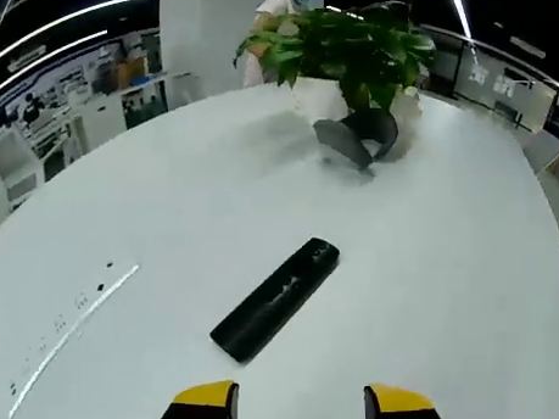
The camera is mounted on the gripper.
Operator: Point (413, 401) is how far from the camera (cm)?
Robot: About 6.6 cm.
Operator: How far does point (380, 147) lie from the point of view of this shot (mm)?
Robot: About 430 mm.
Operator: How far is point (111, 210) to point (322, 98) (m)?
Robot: About 0.434 m.
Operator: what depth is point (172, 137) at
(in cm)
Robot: About 58.1 cm.
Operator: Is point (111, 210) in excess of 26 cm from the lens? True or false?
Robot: True.
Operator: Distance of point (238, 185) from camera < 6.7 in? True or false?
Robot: False.
